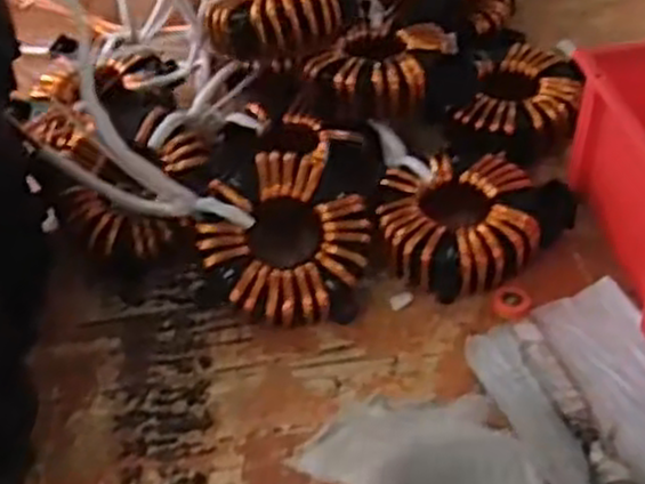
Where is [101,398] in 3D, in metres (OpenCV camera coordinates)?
(-0.143, 0.101, 0.567)

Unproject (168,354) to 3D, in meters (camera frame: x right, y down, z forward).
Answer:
(-0.104, 0.076, 0.593)

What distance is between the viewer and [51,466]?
21.03 inches

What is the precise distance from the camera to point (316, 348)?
0.59 metres

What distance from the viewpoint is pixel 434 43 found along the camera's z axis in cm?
69.4

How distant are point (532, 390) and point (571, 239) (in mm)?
148

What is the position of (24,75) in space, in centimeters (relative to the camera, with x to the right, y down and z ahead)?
(-27.2, -15.2, 79.1)

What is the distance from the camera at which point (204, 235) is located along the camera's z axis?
58.5cm

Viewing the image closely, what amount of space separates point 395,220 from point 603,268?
0.15 m

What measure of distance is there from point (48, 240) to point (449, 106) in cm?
33.3

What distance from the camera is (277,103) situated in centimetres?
75.9

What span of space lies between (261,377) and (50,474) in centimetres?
14.1

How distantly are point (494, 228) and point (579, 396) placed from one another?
5.13 inches

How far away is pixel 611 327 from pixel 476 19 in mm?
345

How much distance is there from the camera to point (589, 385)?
540mm

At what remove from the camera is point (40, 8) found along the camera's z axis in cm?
93.1

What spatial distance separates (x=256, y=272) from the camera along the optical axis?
56.9 centimetres

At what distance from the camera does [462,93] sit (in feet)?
2.28
